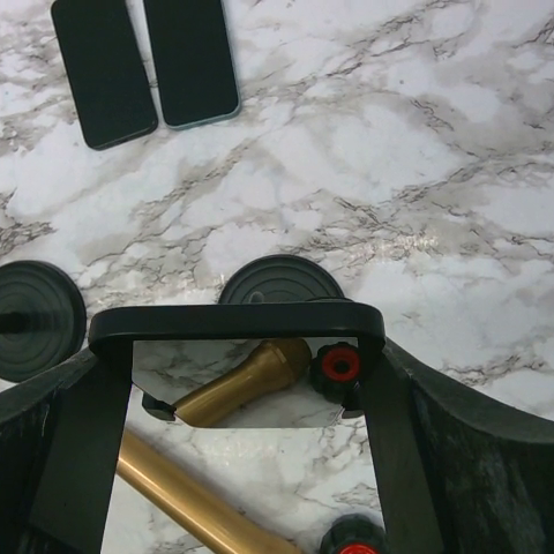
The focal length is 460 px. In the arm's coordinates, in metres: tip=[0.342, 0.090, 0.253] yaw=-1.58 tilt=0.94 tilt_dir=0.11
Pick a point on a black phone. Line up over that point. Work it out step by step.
Black phone: at (106, 75)
Where the gripper would land: (246, 339)
Error right in the picture ≈ -0.173 m
Error up in the picture ≈ 0.222 m
Picture right, in the arm's axes = (cos(yaw), sin(yaw)) = (cos(-1.58), sin(-1.58)) = (-0.009, -1.000)
Picture up, in the arm's axes = (-sin(yaw), cos(yaw)) = (1.000, -0.009)
Move = error right × picture right + error up × picture up = -0.173 × (-0.009, -1.000) + 0.222 × (1.000, -0.009) = (0.224, 0.171) m
Target = tip + move = (0.342, 0.090) + (0.224, 0.171) = (0.566, 0.261) m
Distance to move = √(0.224² + 0.171²) = 0.282 m
Lined up already (within 0.02 m)? 0.282 ≥ 0.02, so no
